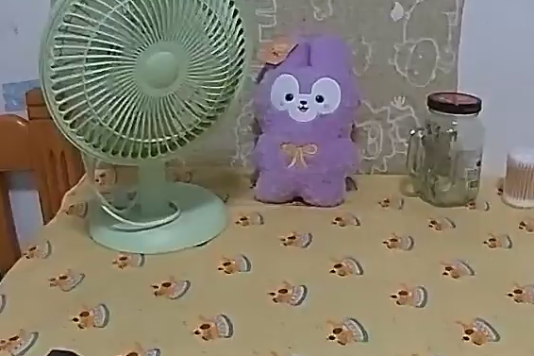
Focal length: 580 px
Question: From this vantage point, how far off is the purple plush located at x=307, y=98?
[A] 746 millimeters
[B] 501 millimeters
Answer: A

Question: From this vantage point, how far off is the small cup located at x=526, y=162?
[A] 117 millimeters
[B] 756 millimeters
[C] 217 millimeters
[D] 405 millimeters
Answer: B

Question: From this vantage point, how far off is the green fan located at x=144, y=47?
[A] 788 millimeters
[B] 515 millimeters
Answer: B

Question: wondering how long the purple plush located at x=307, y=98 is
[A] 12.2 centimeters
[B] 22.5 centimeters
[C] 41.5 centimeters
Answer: B

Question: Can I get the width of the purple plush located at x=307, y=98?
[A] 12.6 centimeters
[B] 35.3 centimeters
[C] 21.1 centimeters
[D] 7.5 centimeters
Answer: A

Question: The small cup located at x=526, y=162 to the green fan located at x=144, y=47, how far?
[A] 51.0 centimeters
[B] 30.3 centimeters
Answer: A

